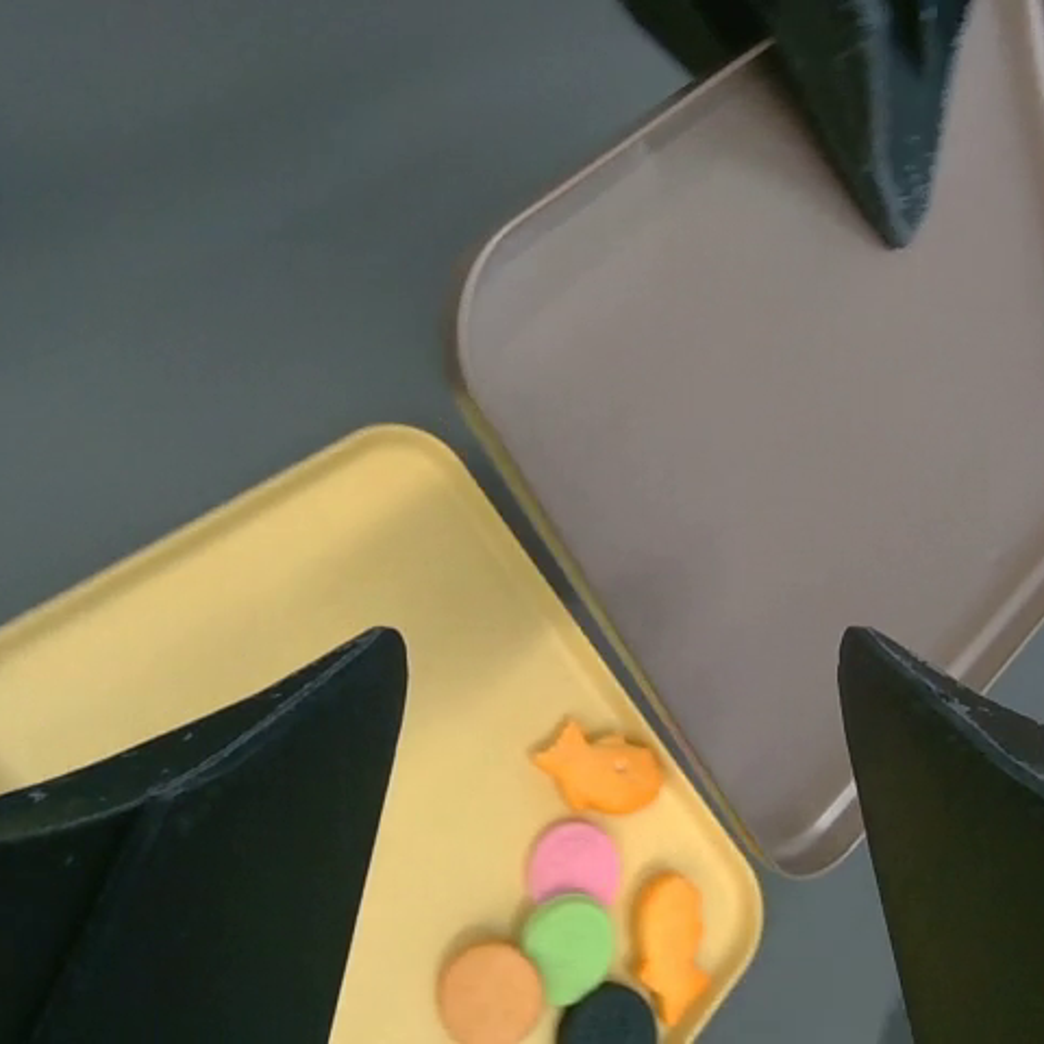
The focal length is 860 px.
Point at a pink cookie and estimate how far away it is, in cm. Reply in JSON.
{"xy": [577, 858], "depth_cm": 37.9}
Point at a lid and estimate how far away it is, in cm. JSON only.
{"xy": [779, 429], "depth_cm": 20.4}
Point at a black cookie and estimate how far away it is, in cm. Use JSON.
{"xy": [614, 1012], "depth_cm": 36.3}
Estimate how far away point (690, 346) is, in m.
0.18
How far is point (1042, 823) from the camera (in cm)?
7.6
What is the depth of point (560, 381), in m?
0.17
